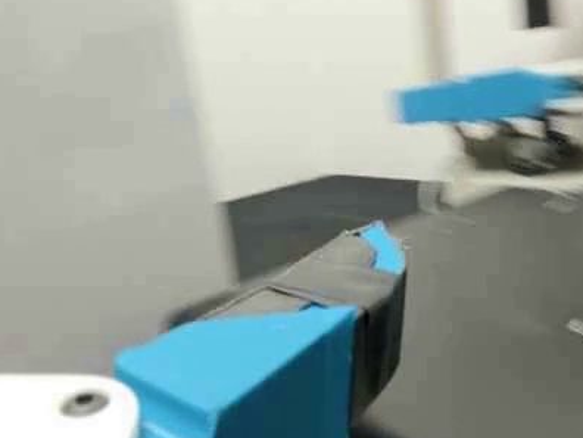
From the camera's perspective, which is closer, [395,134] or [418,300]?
[418,300]

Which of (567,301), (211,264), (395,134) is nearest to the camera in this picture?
(567,301)

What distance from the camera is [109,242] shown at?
0.404 m

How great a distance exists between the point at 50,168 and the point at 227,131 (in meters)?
0.889

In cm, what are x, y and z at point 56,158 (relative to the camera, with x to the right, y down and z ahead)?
(-13.6, -3.5, 37.8)

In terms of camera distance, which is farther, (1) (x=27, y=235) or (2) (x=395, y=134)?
(2) (x=395, y=134)

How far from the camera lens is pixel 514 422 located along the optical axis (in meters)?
0.253

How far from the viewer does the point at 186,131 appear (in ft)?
1.413

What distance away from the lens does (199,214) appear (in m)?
0.444

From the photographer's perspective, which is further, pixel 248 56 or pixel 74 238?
pixel 248 56

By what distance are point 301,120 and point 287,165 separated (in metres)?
0.095

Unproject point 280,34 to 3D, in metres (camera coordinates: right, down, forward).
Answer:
(-0.021, -0.359, 1.259)

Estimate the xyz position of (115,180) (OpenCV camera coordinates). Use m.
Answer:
(-0.108, -0.024, 0.402)

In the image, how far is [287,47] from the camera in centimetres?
126.9

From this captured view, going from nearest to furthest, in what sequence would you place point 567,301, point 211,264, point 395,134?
point 567,301
point 211,264
point 395,134

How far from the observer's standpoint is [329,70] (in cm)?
122.9

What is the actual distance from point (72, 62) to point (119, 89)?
32 mm

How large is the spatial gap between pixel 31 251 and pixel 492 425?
0.260 meters

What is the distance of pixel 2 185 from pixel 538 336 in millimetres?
287

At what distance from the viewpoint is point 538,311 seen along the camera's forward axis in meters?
0.339

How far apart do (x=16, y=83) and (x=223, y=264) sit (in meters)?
0.180

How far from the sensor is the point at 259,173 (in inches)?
51.11

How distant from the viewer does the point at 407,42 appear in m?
1.086
